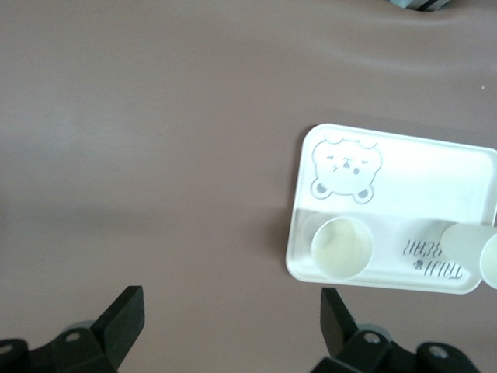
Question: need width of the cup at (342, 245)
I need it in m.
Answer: roughly 0.080 metres

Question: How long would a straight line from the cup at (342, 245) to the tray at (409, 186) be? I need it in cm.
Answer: roughly 13.3 centimetres

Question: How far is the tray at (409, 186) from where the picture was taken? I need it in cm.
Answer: roughly 43.4 centimetres

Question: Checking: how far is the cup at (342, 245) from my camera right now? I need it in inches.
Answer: roughly 16.3 inches

